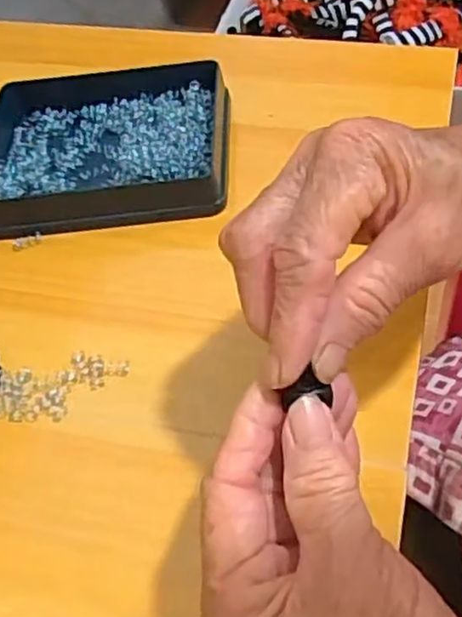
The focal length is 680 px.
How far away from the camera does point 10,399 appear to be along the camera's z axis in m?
0.37

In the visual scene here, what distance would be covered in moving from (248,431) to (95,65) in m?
0.37

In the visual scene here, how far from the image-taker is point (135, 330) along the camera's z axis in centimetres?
38.0

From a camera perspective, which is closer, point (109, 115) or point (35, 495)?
point (35, 495)

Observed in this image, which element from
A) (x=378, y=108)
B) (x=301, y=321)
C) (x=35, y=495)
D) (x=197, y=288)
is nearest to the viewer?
(x=301, y=321)

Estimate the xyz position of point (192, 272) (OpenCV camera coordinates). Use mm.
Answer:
(-20, -22, 388)

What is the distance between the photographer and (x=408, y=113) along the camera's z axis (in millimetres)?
441

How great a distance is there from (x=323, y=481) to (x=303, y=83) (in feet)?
1.01

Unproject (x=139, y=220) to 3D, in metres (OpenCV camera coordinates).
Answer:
(-0.053, -0.054, 0.415)

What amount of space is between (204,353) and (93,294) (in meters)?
0.08

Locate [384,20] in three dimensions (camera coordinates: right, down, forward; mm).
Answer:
(197, -373, 822)

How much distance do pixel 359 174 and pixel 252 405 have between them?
0.09 metres

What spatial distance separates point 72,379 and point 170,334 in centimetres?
5.1

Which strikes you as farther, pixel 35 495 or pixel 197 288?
pixel 197 288

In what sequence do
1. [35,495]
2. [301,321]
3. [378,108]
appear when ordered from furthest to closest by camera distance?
[378,108] > [35,495] > [301,321]

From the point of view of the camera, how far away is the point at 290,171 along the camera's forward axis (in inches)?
9.62

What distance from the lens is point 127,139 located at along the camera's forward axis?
0.45 m

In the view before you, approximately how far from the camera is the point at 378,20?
0.82 meters

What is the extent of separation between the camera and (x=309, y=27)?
90.7cm

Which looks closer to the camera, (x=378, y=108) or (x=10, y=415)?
(x=10, y=415)

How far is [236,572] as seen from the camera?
22.9 cm

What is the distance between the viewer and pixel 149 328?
0.38 m

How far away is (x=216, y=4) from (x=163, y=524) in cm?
156.9
